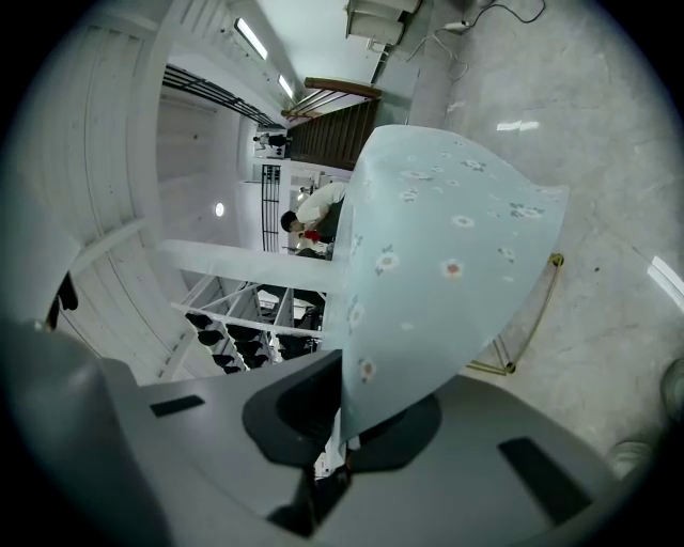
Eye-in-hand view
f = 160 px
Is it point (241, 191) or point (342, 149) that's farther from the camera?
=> point (241, 191)
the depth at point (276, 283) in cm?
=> approximately 143 centimeters
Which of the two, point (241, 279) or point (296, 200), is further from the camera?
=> point (296, 200)
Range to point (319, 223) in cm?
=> approximately 151 centimeters
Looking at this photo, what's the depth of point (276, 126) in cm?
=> approximately 450 centimeters
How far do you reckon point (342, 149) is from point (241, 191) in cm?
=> approximately 574 centimeters
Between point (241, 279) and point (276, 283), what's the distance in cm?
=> approximately 35 centimeters
